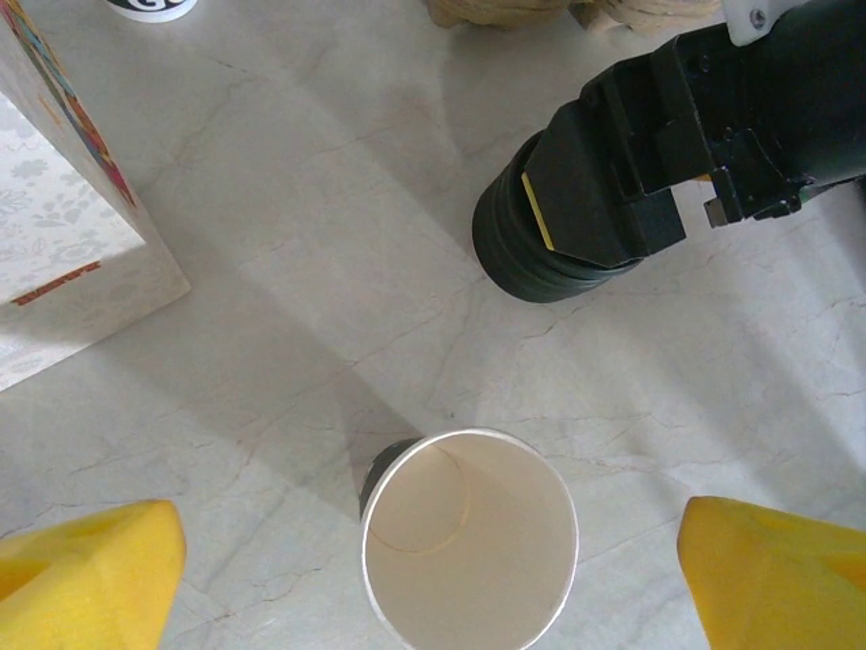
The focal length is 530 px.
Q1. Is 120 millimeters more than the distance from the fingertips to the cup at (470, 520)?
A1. No.

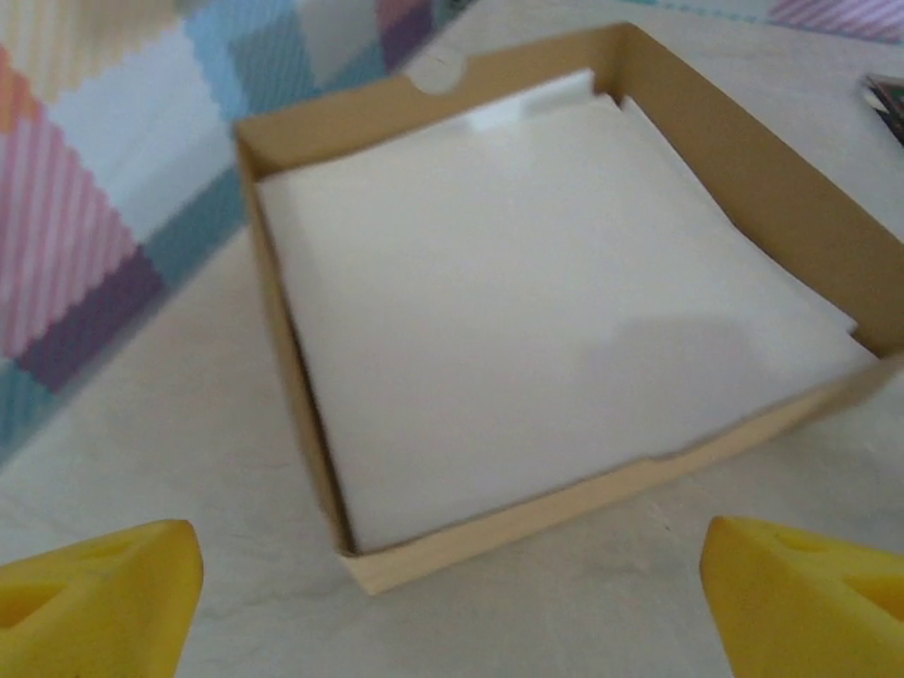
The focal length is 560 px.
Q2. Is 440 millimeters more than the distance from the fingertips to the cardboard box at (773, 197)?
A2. Yes.

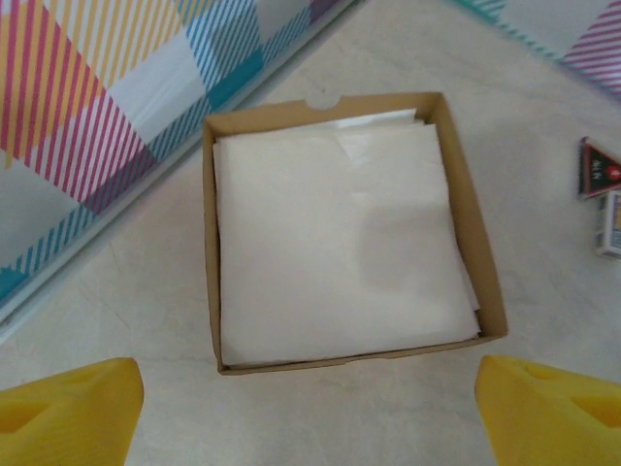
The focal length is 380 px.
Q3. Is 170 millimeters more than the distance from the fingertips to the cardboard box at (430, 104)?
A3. No.

